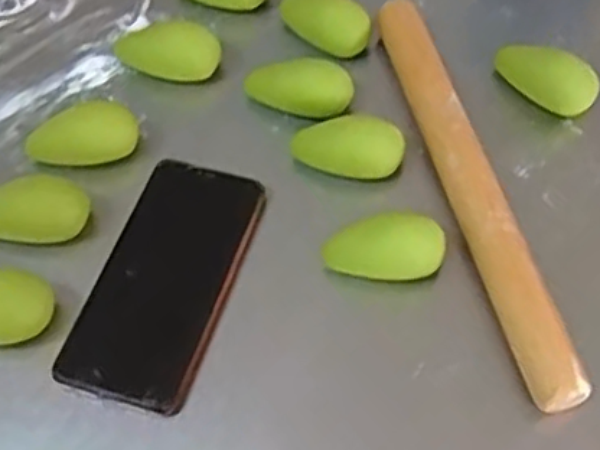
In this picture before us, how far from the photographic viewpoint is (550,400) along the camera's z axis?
1.412 ft

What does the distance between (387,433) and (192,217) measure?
0.582 ft

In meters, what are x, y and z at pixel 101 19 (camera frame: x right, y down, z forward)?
(-0.149, -0.155, 0.629)

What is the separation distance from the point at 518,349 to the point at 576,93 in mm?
198

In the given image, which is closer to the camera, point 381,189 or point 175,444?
point 175,444

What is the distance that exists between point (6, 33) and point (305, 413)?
1.219 ft

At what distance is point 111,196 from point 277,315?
5.48 inches

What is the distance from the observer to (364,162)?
520 mm

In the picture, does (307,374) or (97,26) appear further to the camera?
(97,26)

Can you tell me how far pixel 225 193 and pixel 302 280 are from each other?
0.076 m

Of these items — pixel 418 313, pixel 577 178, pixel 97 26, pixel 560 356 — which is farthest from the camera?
pixel 97 26

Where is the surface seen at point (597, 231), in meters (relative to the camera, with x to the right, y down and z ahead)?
(0.186, 0.004, 0.510)

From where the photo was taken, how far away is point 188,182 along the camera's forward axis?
0.529 metres

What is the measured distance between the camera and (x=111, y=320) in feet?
1.577

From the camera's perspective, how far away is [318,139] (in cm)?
52.5

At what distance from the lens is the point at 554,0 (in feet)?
2.052

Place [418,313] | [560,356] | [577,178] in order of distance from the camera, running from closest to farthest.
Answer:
1. [560,356]
2. [418,313]
3. [577,178]

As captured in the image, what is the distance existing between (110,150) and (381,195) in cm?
17.9

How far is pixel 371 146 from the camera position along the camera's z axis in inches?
20.31

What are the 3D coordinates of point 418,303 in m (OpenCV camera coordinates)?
(0.070, 0.046, 0.487)

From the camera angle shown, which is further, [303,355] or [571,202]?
[571,202]

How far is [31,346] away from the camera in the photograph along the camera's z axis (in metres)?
0.479

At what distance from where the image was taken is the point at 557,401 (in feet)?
1.407
